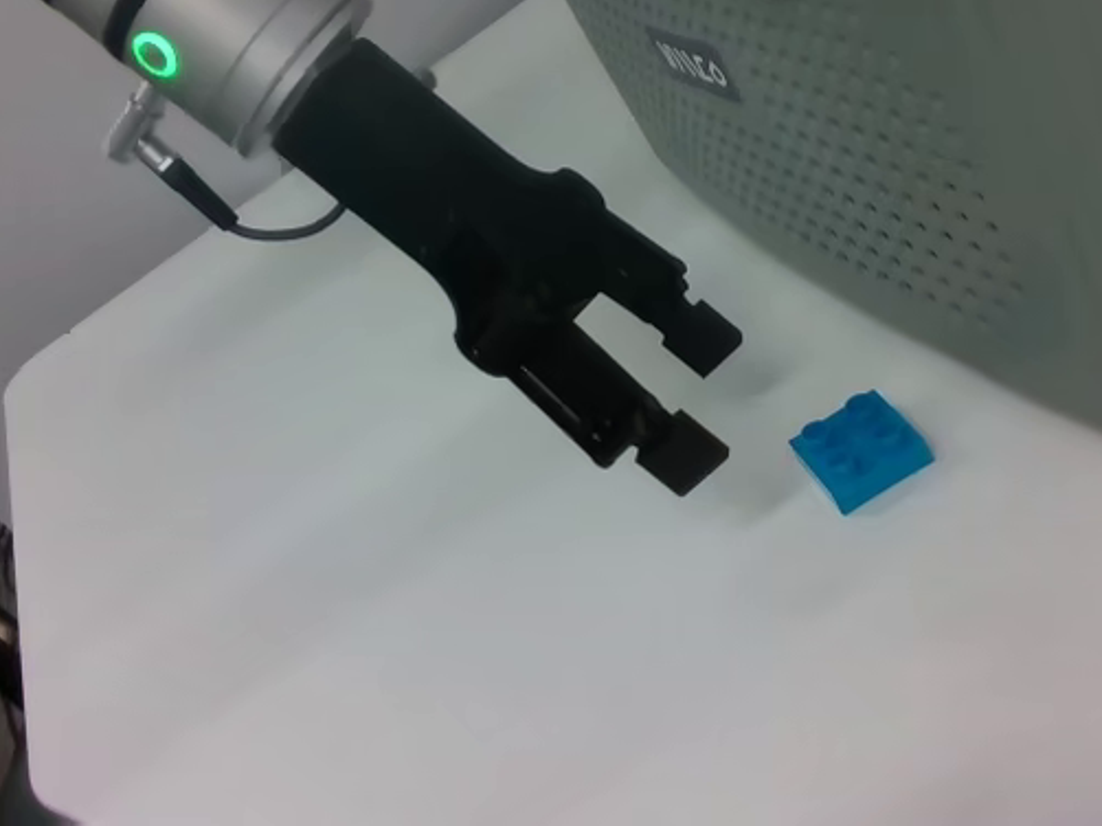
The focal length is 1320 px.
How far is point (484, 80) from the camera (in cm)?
77.0
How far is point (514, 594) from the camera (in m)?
0.441
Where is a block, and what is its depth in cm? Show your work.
Location: (863, 449)
Endpoints: (816, 477), (907, 419)
Apparent span = sqrt((907 - 816)^2 + (477 - 419)^2) = 108 px
Actual span: about 3.1 cm
Depth = focal length * actual span / apparent span = 1320 * 3.1 / 108 = 37.9 cm
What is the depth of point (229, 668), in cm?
49.0
